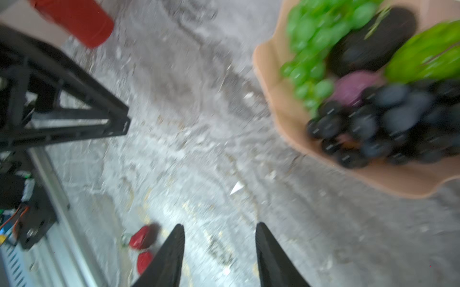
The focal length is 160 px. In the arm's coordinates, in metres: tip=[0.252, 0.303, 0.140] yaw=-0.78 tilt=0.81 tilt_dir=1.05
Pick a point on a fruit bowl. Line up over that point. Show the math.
Fruit bowl: pixel (405, 178)
Going straight down, the gripper lands at: (241, 211)
Error right in the picture ≈ 0.147 m
Error up in the picture ≈ 0.031 m
Picture right, in the arm's axes = (cos(yaw), sin(yaw)) = (cos(-0.78), sin(-0.78)) = (0.711, -0.703)
Picture up, in the arm's axes = (-sin(yaw), cos(yaw)) = (0.703, 0.711)
Move = error right × picture right + error up × picture up = 0.147 × (0.711, -0.703) + 0.031 × (0.703, 0.711) = (0.126, -0.081) m
Target = tip + move = (0.252, 0.303) + (0.126, -0.081) = (0.378, 0.222) m
Length of the move = √(0.126² + (-0.081)²) = 0.150 m
Lined up before the move (within 0.02 m)? 0.150 ≥ 0.02, so no
